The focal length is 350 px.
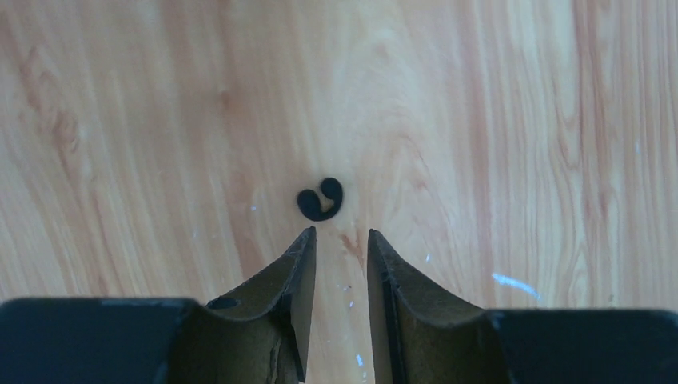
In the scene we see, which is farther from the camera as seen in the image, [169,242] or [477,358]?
[169,242]

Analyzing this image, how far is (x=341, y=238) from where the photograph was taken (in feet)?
0.671

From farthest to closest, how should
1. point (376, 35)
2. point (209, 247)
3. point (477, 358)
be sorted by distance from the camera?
point (209, 247) → point (376, 35) → point (477, 358)

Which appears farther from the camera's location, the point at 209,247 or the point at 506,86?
the point at 209,247

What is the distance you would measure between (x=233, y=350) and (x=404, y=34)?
182mm

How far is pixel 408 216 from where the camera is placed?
0.201 m

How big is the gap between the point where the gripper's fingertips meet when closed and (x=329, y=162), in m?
0.061

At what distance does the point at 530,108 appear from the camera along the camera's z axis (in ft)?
0.618

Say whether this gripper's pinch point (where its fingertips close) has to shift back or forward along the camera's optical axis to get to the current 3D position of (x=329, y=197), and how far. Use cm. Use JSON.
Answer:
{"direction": "forward", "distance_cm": 4.6}

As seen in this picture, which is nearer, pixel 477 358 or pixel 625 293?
pixel 477 358

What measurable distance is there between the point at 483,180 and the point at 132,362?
0.633ft

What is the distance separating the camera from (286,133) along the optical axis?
0.196m

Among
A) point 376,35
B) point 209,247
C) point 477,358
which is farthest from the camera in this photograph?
point 209,247

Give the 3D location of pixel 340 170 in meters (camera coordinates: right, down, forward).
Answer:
(-0.002, -0.014, 0.198)

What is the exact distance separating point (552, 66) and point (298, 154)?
0.146 meters

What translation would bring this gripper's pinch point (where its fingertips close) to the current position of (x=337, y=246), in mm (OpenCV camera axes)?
(-3, 13, 56)

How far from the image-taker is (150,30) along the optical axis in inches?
7.46

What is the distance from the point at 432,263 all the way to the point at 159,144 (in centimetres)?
17.5

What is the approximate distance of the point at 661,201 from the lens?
0.194 metres

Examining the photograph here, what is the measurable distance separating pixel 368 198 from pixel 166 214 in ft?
0.396

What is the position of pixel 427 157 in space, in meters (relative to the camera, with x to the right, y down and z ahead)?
(0.046, -0.021, 0.195)

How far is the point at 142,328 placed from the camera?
3.3cm

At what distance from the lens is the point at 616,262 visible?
0.200m

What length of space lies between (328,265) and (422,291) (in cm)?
12.9

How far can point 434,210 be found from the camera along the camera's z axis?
0.655ft

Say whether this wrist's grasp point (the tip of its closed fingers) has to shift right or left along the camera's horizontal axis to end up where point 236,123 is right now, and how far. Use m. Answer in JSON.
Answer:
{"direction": "left", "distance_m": 0.060}

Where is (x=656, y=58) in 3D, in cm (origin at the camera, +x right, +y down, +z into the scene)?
(16.5, -7.3, 18.2)
